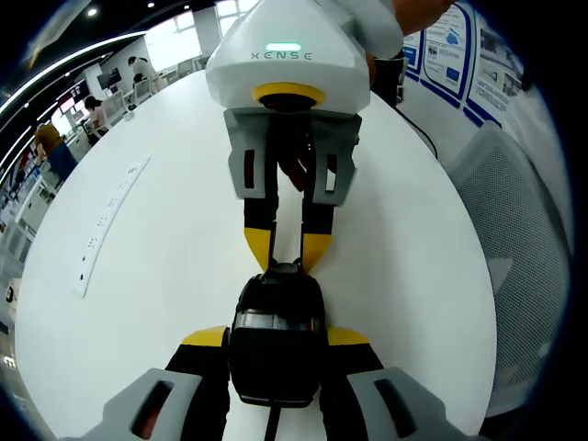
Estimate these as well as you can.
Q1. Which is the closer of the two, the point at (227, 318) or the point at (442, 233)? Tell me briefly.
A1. It's the point at (227, 318).

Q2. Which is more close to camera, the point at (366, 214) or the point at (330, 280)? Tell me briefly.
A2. The point at (330, 280) is in front.

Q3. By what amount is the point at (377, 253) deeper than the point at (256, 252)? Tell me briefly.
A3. Close to 23 mm.

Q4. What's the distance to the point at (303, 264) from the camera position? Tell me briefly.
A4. Estimated at 154 mm.

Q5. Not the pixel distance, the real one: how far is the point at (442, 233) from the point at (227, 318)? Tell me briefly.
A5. Around 259 mm.

